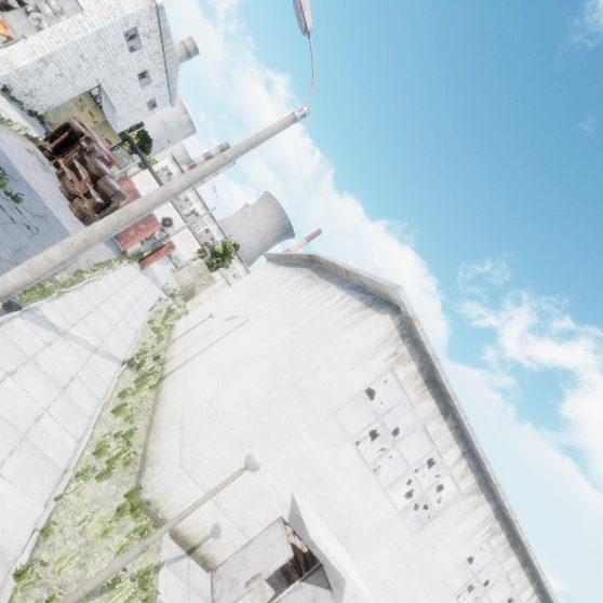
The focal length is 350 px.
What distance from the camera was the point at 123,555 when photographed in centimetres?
518

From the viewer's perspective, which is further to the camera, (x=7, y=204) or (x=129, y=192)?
(x=129, y=192)

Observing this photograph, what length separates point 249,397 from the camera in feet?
30.3

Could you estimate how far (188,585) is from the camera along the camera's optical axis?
790 cm

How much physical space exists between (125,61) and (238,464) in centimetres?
3071

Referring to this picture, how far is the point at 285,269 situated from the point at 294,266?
26.7 inches

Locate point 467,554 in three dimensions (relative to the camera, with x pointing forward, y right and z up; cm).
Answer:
(1178, 568, -869)

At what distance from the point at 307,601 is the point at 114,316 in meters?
12.2

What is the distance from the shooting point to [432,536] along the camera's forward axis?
1112 centimetres

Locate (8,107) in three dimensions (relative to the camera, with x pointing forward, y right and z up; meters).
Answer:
(20.57, -17.34, 11.45)

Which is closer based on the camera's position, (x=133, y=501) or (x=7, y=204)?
(x=133, y=501)

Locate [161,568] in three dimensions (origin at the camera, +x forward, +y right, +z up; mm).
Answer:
(7296, -2954, -5661)

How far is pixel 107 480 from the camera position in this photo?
24.9ft

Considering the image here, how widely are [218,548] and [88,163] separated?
20362 millimetres

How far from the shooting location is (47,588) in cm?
498

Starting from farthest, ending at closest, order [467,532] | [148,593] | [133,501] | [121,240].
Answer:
[121,240]
[467,532]
[133,501]
[148,593]

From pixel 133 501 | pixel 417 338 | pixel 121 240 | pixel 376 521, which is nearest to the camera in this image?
pixel 133 501

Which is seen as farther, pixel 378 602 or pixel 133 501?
pixel 378 602

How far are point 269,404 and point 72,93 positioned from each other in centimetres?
3031

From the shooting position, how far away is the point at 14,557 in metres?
4.77

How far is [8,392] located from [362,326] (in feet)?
25.5

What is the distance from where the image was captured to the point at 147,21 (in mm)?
23368

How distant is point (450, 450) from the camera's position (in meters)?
10.7
